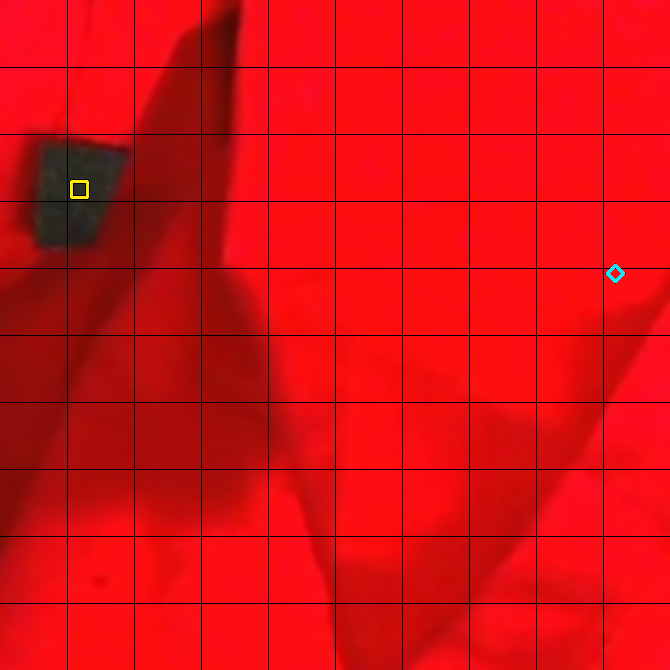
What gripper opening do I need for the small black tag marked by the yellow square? 1.2 centimetres
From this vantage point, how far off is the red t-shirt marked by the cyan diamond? 21.4 centimetres
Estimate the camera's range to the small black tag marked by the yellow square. 17.1 centimetres
